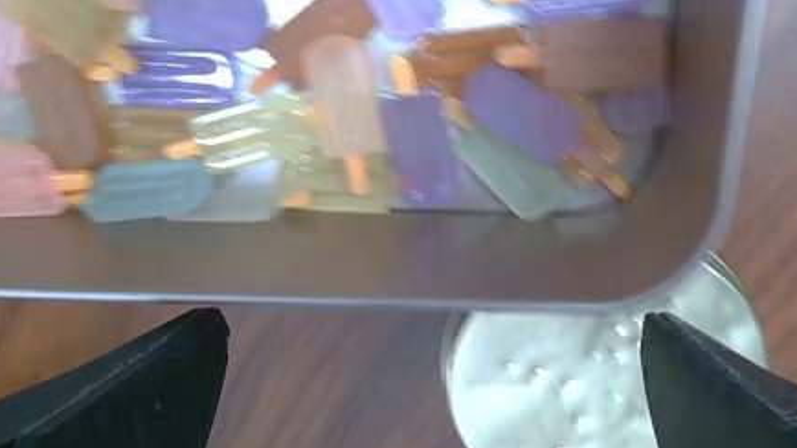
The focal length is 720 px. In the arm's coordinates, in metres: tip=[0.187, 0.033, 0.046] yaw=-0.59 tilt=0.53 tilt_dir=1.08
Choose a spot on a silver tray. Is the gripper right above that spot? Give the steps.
Silver tray: pixel (425, 280)
Going straight down, the gripper lands at: (446, 264)
Offset right in the image ≈ 0.000 m
Offset up in the image ≈ 0.013 m (as if seen from straight overhead; perspective puts the point's pixel below the landing spot)
Image right, in the arm's axes = (cos(yaw), sin(yaw)) = (cos(-0.59), sin(-0.59)) = (0.831, -0.556)
Image up, in the arm's axes = (-sin(yaw), cos(yaw)) = (0.556, 0.831)
Move = offset right × image right + offset up × image up = 0.000 × (0.831, -0.556) + 0.013 × (0.556, 0.831) = (0.007, 0.011) m
Goal = tip + move = (0.187, 0.033) + (0.007, 0.011) = (0.194, 0.044) m
Distance to move = √(0.007² + 0.011²) = 0.013 m
Lined up (within 0.02 m)? 0.013 < 0.02, so yes
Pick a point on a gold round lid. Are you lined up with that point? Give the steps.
Gold round lid: pixel (599, 399)
Going straight down, the gripper lands at: (446, 264)
Offset right in the image ≈ 0.040 m
Offset up in the image ≈ -0.035 m
Image right, in the arm's axes = (cos(yaw), sin(yaw)) = (cos(-0.59), sin(-0.59)) = (0.831, -0.556)
Image up, in the arm's axes = (-sin(yaw), cos(yaw)) = (0.556, 0.831)
Move = offset right × image right + offset up × image up = 0.040 × (0.831, -0.556) + (-0.035) × (0.556, 0.831) = (0.014, -0.051) m
Goal = tip + move = (0.187, 0.033) + (0.014, -0.051) = (0.201, -0.018) m
Distance to move = √(0.014² + (-0.051)²) = 0.053 m
Lined up (within 0.02 m)? 0.053 ≥ 0.02, so no
